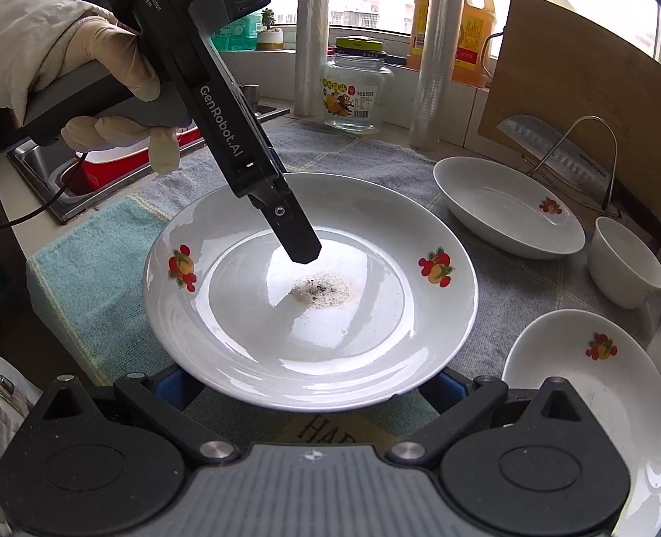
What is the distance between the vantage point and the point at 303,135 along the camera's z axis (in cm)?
43.3

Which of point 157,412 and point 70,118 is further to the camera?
point 70,118

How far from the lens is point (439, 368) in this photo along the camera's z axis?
109mm

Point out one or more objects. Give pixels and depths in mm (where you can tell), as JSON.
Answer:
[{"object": "sink", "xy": [64, 205]}, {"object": "cleaver", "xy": [559, 154], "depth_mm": 327}, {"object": "glass jar", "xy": [355, 95]}]

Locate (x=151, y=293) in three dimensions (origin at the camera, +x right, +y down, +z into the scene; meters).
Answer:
(-0.075, 0.010, 0.122)

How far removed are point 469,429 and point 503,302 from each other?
0.19m

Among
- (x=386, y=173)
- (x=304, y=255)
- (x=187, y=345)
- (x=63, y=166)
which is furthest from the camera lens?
(x=63, y=166)

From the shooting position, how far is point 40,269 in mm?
207

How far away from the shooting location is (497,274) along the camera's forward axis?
0.824ft

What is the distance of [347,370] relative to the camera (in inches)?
5.44

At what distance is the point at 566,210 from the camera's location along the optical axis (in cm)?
30.4

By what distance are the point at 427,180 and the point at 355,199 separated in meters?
0.19

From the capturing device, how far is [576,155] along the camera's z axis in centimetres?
31.1

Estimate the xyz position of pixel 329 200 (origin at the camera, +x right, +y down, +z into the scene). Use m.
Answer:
(-0.001, -0.045, 0.213)

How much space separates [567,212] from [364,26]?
56.2 cm

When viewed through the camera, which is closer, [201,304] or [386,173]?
[201,304]

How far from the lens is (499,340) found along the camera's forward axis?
0.20m

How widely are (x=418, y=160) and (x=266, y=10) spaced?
0.52m
